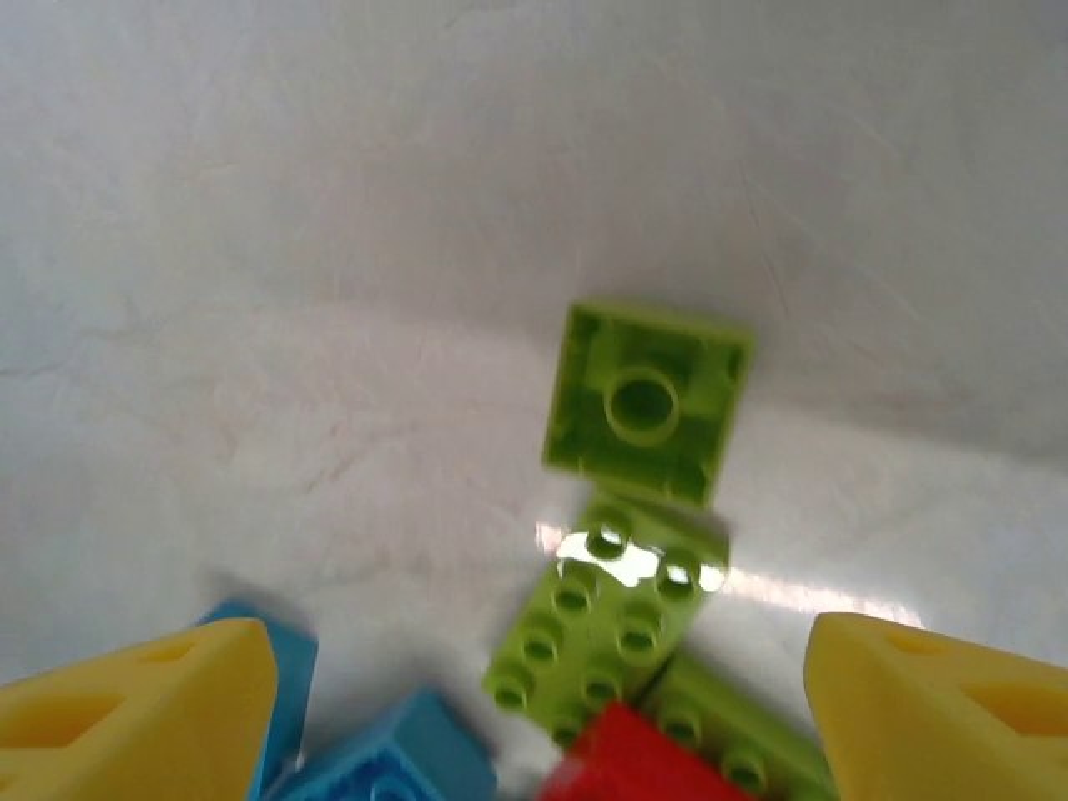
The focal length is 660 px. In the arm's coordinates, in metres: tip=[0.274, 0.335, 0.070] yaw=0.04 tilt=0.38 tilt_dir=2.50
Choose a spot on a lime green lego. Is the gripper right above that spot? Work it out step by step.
Lime green lego: pixel (651, 379)
Where the gripper would land: (600, 524)
Error right in the picture ≈ 0.010 m
Error up in the picture ≈ 0.033 m
Picture right, in the arm's axes = (cos(yaw), sin(yaw)) = (cos(0.04), sin(0.04)) = (0.999, 0.040)
Picture up, in the arm's axes = (-sin(yaw), cos(yaw)) = (-0.040, 0.999)
Move = error right · picture right + error up · picture up = 0.010 · (0.999, 0.040) + 0.033 · (-0.040, 0.999) = (0.009, 0.033) m
Goal = tip + move = (0.274, 0.335) + (0.009, 0.033) = (0.283, 0.368) m
Distance to move = √(0.009² + 0.033²) = 0.034 m
Lined up (within 0.02 m)? 0.034 ≥ 0.02, so no
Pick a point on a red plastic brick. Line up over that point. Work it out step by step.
Red plastic brick: pixel (621, 760)
Where the gripper would land: (600, 524)
Error right in the picture ≈ 0.007 m
Error up in the picture ≈ -0.043 m
Picture right, in the arm's axes = (cos(yaw), sin(yaw)) = (cos(0.04), sin(0.04)) = (0.999, 0.040)
Picture up, in the arm's axes = (-sin(yaw), cos(yaw)) = (-0.040, 0.999)
Move = error right · picture right + error up · picture up = 0.007 · (0.999, 0.040) + (-0.043) · (-0.040, 0.999) = (0.009, -0.043) m
Goal = tip + move = (0.274, 0.335) + (0.009, -0.043) = (0.283, 0.292) m
Distance to move = √(0.009² + (-0.043)²) = 0.044 m
Already lined up (within 0.02 m)? 0.044 ≥ 0.02, so no
